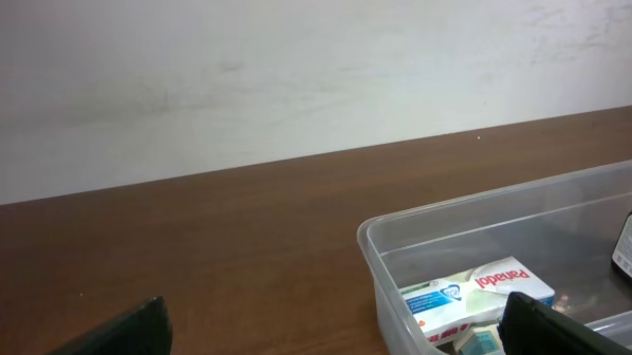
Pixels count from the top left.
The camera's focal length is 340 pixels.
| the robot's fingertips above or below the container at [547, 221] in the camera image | Below. |
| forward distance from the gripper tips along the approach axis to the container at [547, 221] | 8 inches. |
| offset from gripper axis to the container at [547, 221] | 7 inches to the right / 3 inches down. |
